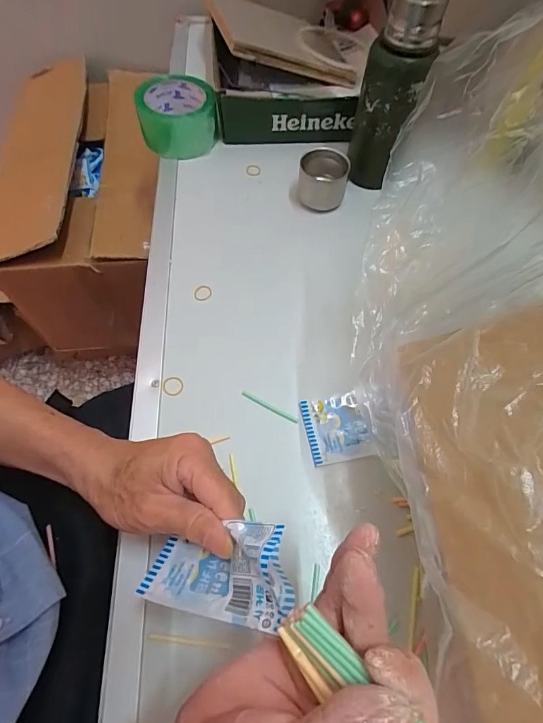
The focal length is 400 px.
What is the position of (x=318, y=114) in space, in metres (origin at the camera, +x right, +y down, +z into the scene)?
(0.061, -0.324, 0.520)

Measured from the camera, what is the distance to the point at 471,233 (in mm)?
268

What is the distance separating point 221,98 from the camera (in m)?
0.500

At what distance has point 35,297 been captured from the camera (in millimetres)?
743

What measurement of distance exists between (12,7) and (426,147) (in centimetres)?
82.6

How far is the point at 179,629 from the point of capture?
0.995 feet

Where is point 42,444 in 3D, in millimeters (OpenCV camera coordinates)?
(-164, 60, 286)

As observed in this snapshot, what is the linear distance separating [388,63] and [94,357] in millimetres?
983

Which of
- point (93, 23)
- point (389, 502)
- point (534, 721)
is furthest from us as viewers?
point (93, 23)

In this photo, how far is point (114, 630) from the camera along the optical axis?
303 mm

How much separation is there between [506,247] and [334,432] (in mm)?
208

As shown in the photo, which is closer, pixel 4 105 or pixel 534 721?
pixel 534 721

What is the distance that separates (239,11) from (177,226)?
1.048 feet

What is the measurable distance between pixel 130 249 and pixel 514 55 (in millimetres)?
524

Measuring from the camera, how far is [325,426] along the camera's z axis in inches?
14.99

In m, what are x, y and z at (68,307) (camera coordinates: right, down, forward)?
(-0.393, -0.104, 0.772)

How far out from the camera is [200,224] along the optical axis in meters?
0.601

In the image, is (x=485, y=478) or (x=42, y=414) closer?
(x=485, y=478)

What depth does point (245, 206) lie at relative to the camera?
1.854 ft

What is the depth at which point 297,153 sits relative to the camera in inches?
21.47

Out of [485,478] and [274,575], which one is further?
[274,575]

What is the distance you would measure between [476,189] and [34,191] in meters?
1.150

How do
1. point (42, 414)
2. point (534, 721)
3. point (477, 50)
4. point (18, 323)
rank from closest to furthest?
point (534, 721) → point (477, 50) → point (42, 414) → point (18, 323)
